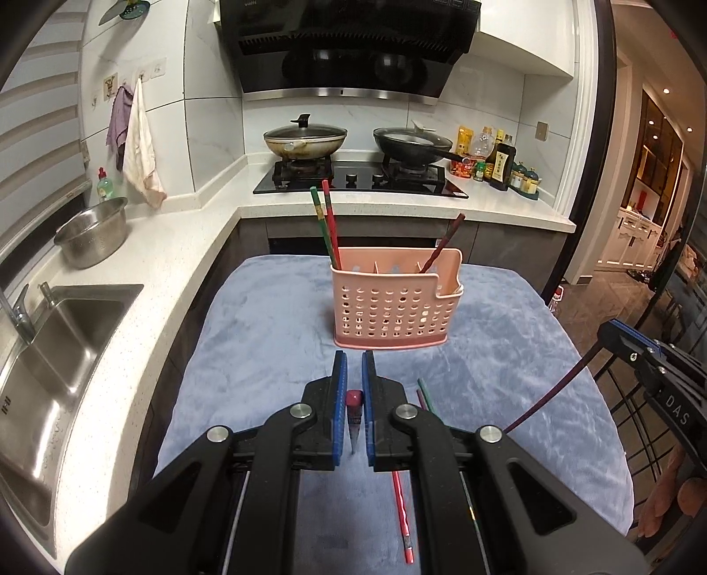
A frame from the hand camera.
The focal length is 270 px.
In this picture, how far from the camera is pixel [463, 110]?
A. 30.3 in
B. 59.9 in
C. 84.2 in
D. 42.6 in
D
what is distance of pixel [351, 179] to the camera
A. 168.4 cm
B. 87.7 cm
B
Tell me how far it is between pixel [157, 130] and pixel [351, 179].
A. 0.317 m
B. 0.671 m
B
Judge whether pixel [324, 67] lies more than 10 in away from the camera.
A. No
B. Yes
B
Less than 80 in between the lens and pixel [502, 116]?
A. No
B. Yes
B
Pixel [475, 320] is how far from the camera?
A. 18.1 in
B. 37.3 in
A
